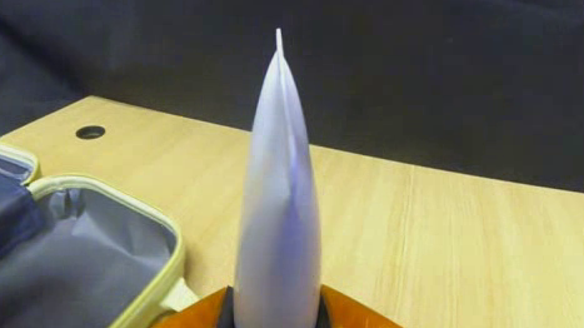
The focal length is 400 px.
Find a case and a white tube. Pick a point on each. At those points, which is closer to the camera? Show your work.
Case: pixel (50, 274), depth ~ 34.9 cm
White tube: pixel (275, 205), depth ~ 9.9 cm
Comparison: 9.9 < 34.9
Closer to the camera: white tube
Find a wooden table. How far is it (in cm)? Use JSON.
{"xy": [488, 281], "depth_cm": 36.8}
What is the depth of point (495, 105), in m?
0.482
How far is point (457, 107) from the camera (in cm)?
50.7
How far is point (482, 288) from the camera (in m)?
0.359
